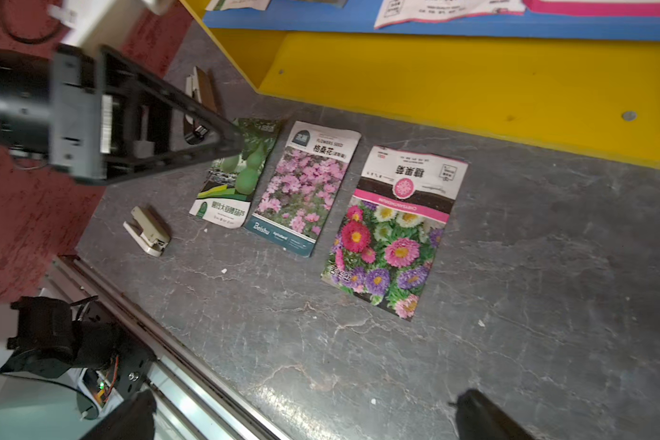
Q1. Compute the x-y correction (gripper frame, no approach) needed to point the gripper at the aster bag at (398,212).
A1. Shift 11.1 centimeters right and 6.0 centimeters down.

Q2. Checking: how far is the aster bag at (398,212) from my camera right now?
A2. I'd say 36.7 centimeters.

